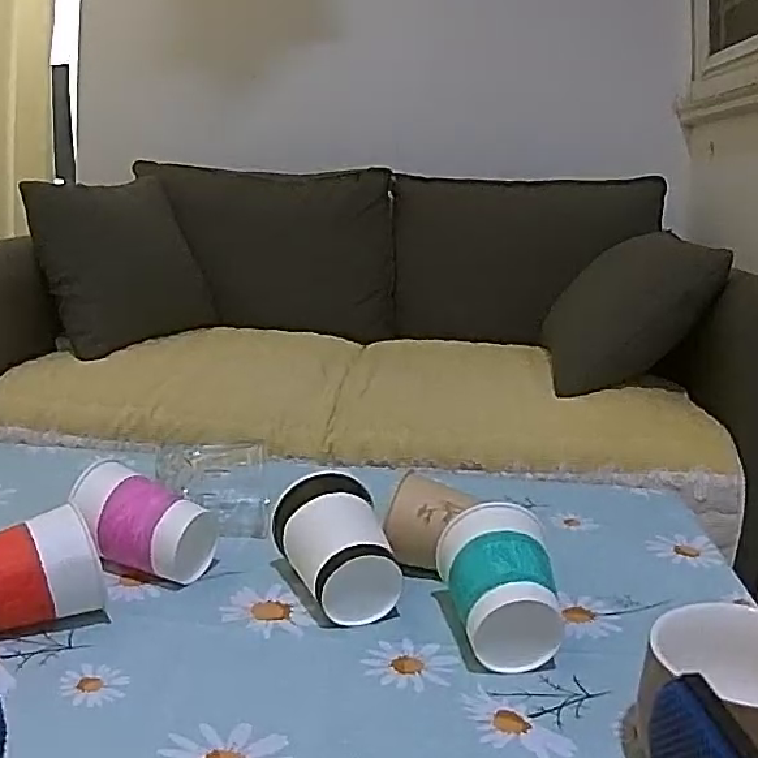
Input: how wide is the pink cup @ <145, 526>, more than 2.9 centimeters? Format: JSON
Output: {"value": true}
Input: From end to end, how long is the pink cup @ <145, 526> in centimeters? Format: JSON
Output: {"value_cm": 11.1}
